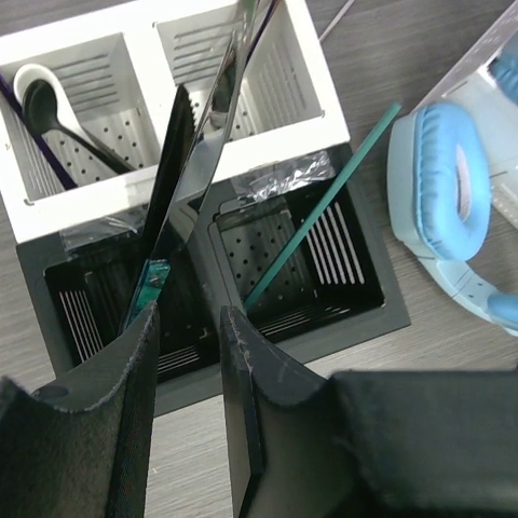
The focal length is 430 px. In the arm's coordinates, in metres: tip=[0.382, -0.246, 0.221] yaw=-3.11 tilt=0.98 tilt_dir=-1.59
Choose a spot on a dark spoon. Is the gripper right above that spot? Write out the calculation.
Dark spoon: pixel (40, 107)
Where the gripper would land: (178, 308)
Offset right in the image ≈ -0.080 m
Offset up in the image ≈ 0.114 m
Image right, in the arm's axes = (cos(yaw), sin(yaw)) = (cos(-3.11), sin(-3.11)) = (-1.000, -0.032)
Image up, in the arm's axes = (-sin(yaw), cos(yaw)) = (0.032, -1.000)
Move = offset right × image right + offset up × image up = -0.080 × (-1.000, -0.032) + 0.114 × (0.032, -1.000) = (0.084, -0.111) m
Target = tip + move = (0.382, -0.246) + (0.084, -0.111) = (0.466, -0.357) m
Distance to move = √(0.084² + (-0.111)²) = 0.139 m
Lined up (within 0.02 m)? 0.139 ≥ 0.02, so no
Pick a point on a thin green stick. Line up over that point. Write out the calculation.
Thin green stick: pixel (392, 112)
Where the gripper would land: (178, 308)
Offset right in the image ≈ 0.098 m
Offset up in the image ≈ 0.094 m
Image right, in the arm's axes = (cos(yaw), sin(yaw)) = (cos(-3.11), sin(-3.11)) = (-1.000, -0.032)
Image up, in the arm's axes = (-sin(yaw), cos(yaw)) = (0.032, -1.000)
Move = offset right × image right + offset up × image up = 0.098 × (-1.000, -0.032) + 0.094 × (0.032, -1.000) = (-0.095, -0.097) m
Target = tip + move = (0.382, -0.246) + (-0.095, -0.097) = (0.287, -0.343) m
Distance to move = √((-0.095)² + (-0.097)²) = 0.136 m
Lined up already (within 0.02 m)? 0.136 ≥ 0.02, so no
